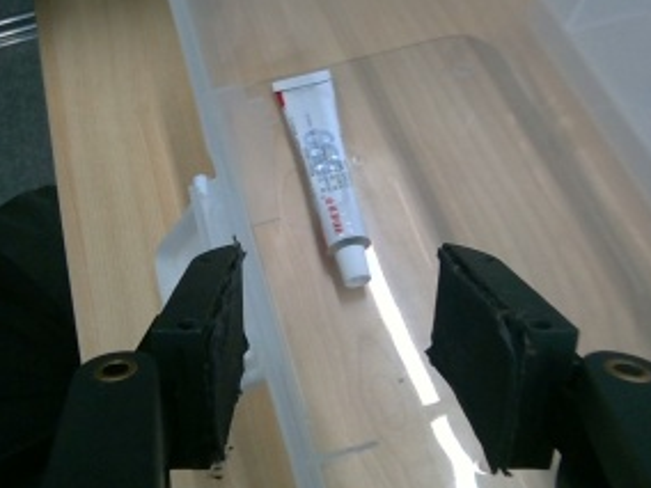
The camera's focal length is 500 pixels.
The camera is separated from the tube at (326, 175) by 248 millimeters.
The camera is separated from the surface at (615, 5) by 330 millimeters.
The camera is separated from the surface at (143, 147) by 279 millimeters.
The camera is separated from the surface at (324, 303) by 242 millimeters.
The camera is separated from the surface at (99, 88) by 298 millimeters.
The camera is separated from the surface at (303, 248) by 254 millimeters.
